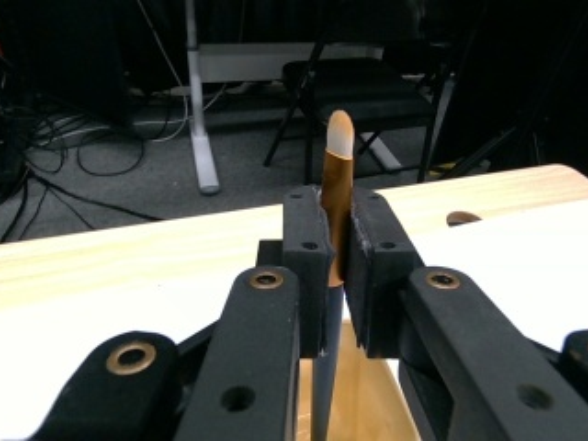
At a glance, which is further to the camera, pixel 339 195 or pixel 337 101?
pixel 337 101

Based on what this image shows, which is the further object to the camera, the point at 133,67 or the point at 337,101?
the point at 133,67

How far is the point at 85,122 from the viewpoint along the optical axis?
1760 mm

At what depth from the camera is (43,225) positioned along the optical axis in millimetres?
1297

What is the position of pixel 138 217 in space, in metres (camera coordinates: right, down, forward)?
(-0.524, -0.009, 1.360)

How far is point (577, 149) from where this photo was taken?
1.211 m

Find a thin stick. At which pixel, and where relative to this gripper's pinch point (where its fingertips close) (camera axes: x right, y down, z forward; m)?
[335, 195], offset (-0.002, -0.008, -0.010)

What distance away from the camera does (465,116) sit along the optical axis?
1415 mm

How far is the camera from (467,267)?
38.4cm

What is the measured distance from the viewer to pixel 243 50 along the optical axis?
1.566 m

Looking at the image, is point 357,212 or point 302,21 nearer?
point 357,212

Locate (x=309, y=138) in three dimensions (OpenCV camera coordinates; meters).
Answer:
(0.047, -0.240, 1.175)

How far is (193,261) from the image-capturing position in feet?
1.268

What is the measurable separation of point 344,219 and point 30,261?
37.3 cm

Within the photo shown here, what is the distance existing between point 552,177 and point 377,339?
1.950 feet

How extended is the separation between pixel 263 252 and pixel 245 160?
62.97 inches

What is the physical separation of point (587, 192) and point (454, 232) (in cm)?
26.2

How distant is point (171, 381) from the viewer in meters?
0.059
